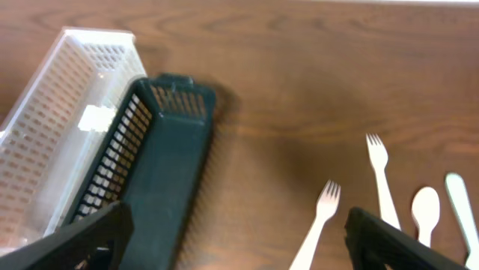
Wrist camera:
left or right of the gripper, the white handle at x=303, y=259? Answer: Pretty sure it's right.
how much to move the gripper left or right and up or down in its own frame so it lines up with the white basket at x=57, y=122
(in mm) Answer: You'd move 304 mm to the left and 79 mm down.
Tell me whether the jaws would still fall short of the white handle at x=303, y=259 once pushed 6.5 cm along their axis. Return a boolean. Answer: True
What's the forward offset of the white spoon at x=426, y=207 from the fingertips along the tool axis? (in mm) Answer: Roughly 194 mm ahead of the tips.
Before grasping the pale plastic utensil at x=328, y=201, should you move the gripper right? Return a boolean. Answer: True
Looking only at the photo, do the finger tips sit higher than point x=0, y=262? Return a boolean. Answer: True.
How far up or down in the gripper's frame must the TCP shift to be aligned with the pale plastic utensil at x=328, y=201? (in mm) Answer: It's 163 mm down.
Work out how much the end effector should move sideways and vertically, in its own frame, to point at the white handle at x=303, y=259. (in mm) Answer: The in-plane displacement from the gripper axis to the white handle at x=303, y=259 amounts to 87 mm to the right and 212 mm down.
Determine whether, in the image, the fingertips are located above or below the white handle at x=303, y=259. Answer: In the image, the fingertips are above the white handle at x=303, y=259.
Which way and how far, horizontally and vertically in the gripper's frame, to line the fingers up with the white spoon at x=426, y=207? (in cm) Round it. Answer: The in-plane displacement from the gripper axis to the white spoon at x=426, y=207 amounts to 26 cm to the right and 16 cm down.
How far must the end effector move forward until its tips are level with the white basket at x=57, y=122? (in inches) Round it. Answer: About 12 in.
